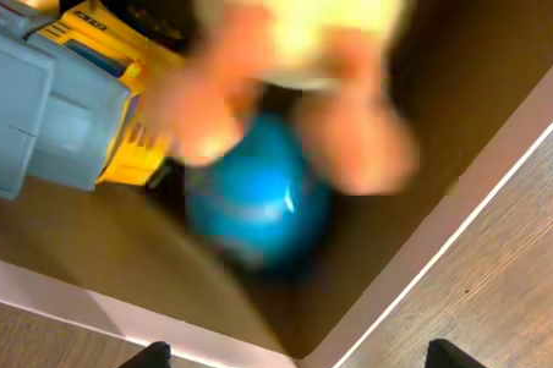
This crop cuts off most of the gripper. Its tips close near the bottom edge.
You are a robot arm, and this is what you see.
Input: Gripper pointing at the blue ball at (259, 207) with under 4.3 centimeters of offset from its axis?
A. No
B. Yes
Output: B
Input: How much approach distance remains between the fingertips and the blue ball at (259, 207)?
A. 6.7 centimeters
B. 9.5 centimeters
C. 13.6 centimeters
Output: A
